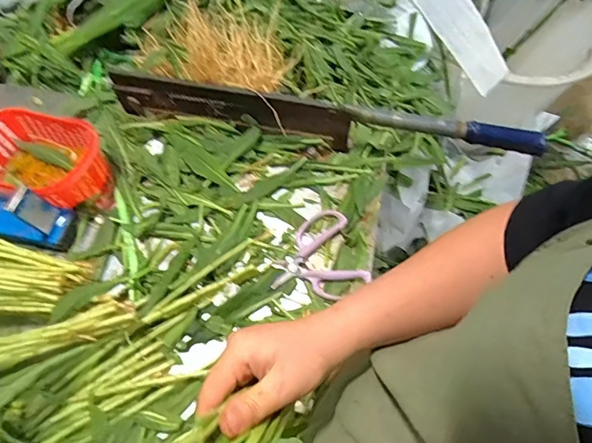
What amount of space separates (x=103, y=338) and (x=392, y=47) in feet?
2.978

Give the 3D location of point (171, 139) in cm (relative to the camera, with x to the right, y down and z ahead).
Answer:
(-20.9, -13.8, 73.1)

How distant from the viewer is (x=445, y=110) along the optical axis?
1.114m

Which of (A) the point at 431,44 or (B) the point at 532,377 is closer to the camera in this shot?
(B) the point at 532,377

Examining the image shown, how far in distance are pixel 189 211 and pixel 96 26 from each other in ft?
1.997

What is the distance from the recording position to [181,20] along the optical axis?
0.766 m

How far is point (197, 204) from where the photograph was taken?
0.671 meters

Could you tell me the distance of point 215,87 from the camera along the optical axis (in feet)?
2.203

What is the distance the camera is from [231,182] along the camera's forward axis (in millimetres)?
697

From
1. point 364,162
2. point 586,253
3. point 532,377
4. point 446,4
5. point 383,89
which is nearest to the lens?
point 532,377

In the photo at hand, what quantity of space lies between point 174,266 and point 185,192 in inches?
4.87

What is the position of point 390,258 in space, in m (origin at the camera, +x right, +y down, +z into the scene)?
(0.283, 0.112, 1.308)

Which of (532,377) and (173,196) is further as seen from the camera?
(173,196)

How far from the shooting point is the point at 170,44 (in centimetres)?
74.9

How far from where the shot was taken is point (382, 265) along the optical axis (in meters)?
1.227

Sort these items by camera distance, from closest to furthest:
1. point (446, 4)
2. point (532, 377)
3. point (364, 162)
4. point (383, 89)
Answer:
point (532, 377) < point (364, 162) < point (383, 89) < point (446, 4)

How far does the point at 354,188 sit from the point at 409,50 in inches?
22.91

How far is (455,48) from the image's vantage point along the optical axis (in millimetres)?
1116

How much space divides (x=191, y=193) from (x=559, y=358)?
57.4 cm

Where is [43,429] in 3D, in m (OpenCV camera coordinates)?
(-0.309, 0.255, 0.535)

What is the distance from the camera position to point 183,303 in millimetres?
591

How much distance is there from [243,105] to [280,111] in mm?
60

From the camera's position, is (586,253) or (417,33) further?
(417,33)
